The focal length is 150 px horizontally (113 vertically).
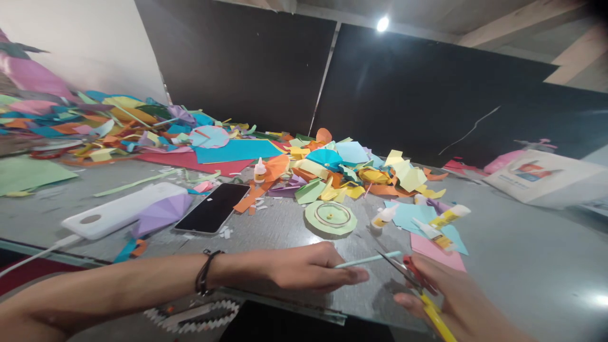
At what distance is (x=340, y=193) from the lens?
1.403 feet

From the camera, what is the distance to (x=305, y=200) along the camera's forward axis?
0.410 metres

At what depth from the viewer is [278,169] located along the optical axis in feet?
1.386

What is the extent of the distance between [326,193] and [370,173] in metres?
0.183

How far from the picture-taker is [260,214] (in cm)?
34.7

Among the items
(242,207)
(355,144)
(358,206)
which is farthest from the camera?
(355,144)

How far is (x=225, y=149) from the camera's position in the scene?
0.603m

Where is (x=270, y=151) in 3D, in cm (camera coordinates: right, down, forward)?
(-17.7, -10.4, 67.1)

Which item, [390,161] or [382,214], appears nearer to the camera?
[382,214]

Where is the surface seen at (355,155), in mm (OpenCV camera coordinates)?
(178, -74, 616)

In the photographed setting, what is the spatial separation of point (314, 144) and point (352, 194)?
323 mm

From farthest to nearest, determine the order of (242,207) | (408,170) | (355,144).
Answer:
1. (355,144)
2. (408,170)
3. (242,207)

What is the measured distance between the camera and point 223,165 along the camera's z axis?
508 mm

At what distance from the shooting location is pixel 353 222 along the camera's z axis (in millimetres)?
361

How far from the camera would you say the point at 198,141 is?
1.896ft

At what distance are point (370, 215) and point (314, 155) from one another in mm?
283

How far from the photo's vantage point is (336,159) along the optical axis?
52.2 centimetres

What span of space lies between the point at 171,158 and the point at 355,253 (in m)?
0.622

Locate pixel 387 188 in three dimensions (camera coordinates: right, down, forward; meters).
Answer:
(0.253, 0.087, 0.508)

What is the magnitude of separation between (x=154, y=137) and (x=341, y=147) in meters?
0.656

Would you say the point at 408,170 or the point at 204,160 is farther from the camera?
the point at 408,170

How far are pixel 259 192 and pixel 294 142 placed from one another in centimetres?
42.4

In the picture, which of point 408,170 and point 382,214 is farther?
point 408,170
